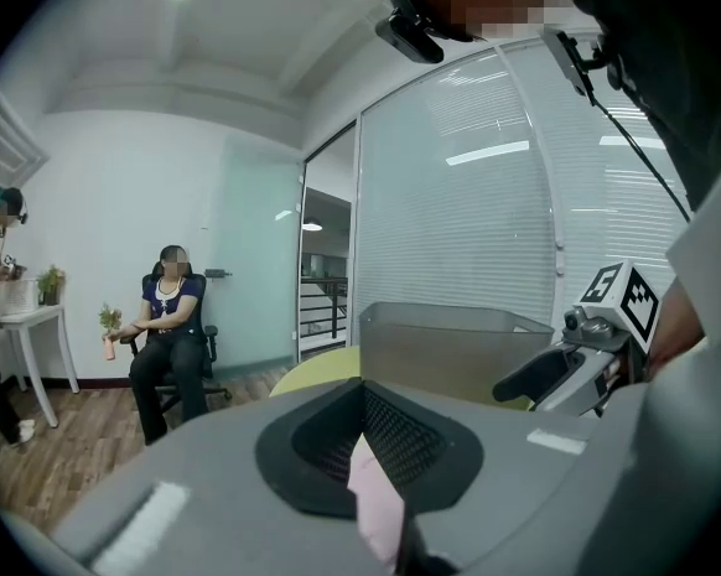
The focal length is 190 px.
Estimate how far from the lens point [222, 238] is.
Roughly 147.8 centimetres from the viewpoint.
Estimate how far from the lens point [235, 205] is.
Roughly 152.4 centimetres from the viewpoint.
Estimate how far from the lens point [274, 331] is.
Roughly 188.2 centimetres from the viewpoint.
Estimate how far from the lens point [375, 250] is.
Roughly 116.9 centimetres from the viewpoint.
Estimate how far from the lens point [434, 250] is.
Roughly 89.9 centimetres from the viewpoint.
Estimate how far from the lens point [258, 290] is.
Roughly 174.8 centimetres from the viewpoint.
